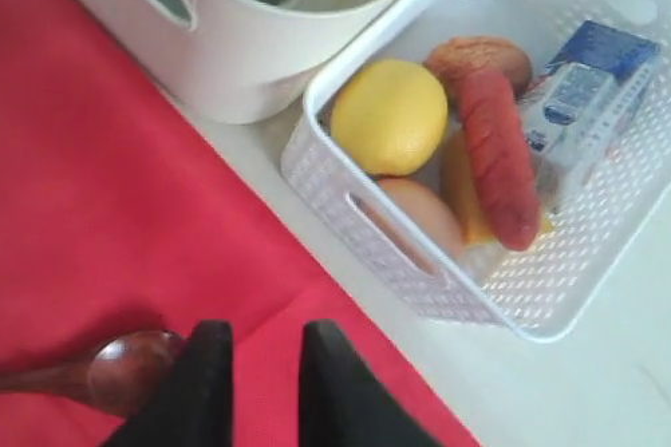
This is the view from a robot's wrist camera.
Input: Which side edge of the image is the small milk carton @ <581, 91> close to, right or left?
Output: Right
Input: Would the left-right distance between the sausage @ <497, 158> and the lemon @ <387, 115> start shrinking if the sausage @ <497, 158> rolled toward the left of the picture?
Output: Yes
Input: Suppose a bug flipped the camera feed horizontally. Would the sausage @ <497, 158> then show up to the right or left of the lemon @ <387, 115>?
Output: Left
